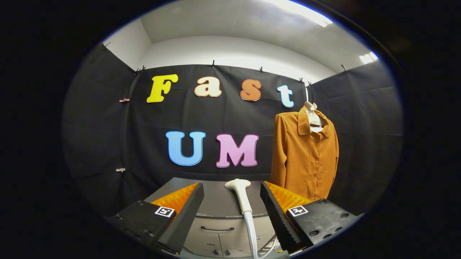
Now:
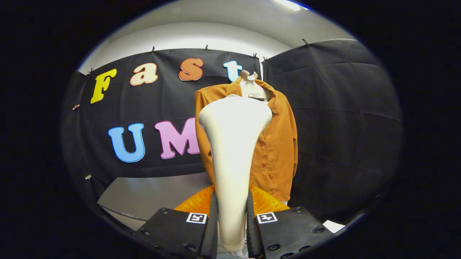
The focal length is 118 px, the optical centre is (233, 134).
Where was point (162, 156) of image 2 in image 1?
[218, 164]
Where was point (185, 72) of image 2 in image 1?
[246, 92]
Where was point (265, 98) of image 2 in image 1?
[320, 125]
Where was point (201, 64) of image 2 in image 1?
[260, 86]
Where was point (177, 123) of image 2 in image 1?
[236, 137]
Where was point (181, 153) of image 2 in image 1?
[235, 164]
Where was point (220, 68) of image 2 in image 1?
[274, 91]
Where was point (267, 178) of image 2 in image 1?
[315, 185]
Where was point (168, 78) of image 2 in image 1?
[231, 95]
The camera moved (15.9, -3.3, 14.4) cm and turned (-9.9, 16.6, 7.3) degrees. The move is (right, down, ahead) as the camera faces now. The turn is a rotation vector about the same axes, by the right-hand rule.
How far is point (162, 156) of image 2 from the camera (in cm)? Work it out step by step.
Match in image 1: (218, 164)
Lens distortion: too large to triangulate
Depth by eye ≈ 74.4 cm
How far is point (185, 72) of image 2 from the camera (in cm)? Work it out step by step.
Match in image 1: (246, 92)
Lens distortion: too large to triangulate
Depth by eye ≈ 79.6 cm
